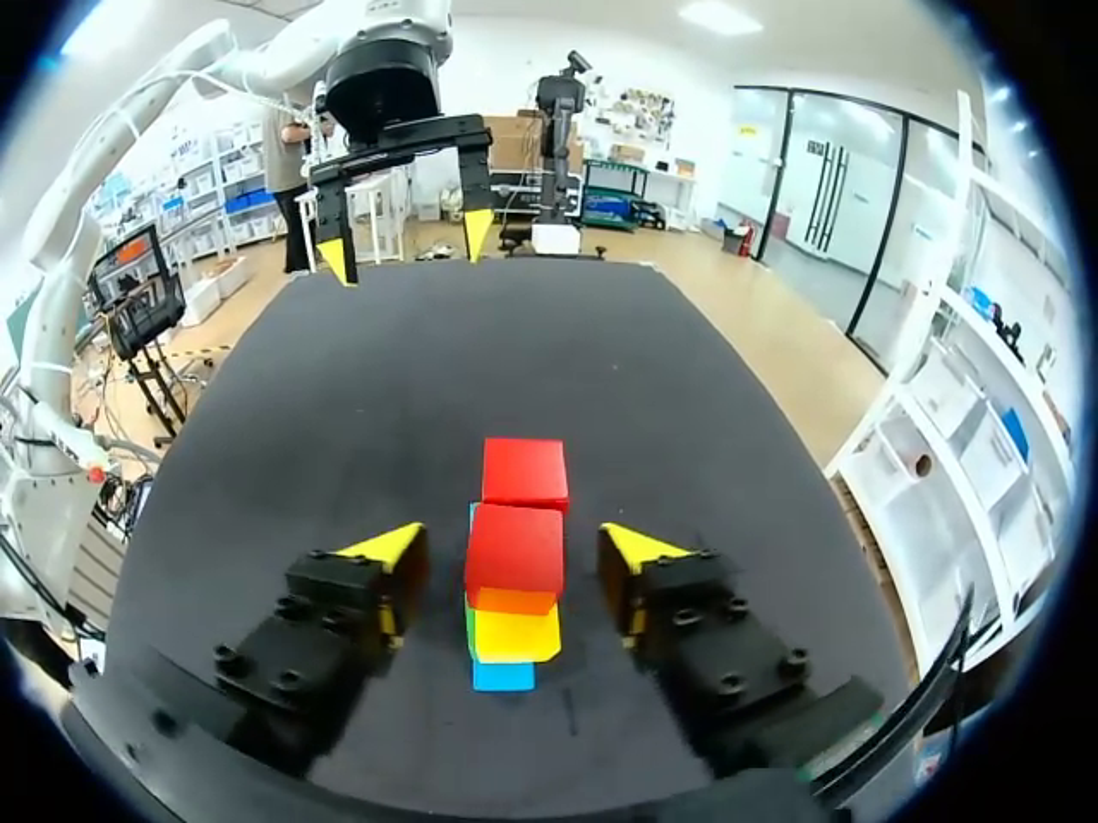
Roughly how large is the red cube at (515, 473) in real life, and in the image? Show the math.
True size: about 2.9 cm
Opposite edges: (484, 472), (565, 476)
Size in pixels = sqrt((565 - 484)^2 + (476 - 472)^2) = 81 px
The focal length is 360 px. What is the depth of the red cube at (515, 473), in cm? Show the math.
Distance from the camera = focal length * true size / size in pixels = 360 * 2.9 / 81 = 12.9 cm
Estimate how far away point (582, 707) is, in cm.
14.6
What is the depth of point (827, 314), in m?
2.70
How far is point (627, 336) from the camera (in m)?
0.43
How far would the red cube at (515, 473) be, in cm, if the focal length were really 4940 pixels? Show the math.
Distance from the camera = focal length * true size / size in pixels = 4940 * 2.9 / 81 = 176.9 cm
